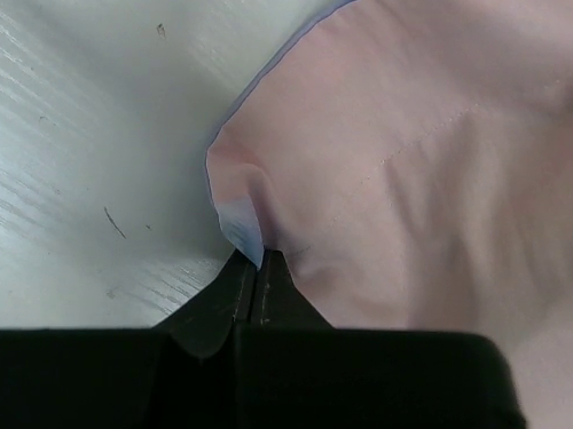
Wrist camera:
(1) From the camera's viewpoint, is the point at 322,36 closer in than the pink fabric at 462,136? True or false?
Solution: True
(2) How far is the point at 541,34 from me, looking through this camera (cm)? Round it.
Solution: Roughly 13 centimetres
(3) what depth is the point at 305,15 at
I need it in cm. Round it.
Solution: Roughly 12 centimetres
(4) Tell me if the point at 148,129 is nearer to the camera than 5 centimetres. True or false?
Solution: False
